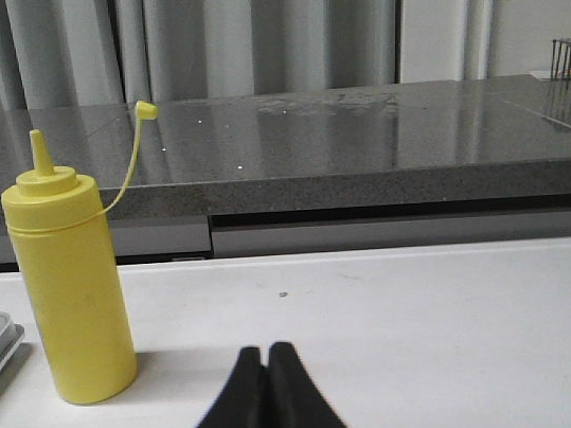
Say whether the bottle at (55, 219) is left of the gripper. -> yep
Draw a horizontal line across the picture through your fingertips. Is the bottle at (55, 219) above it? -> Yep.
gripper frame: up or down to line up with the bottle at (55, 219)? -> The gripper should go down.
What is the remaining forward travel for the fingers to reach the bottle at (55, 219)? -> That'd be 219 mm.
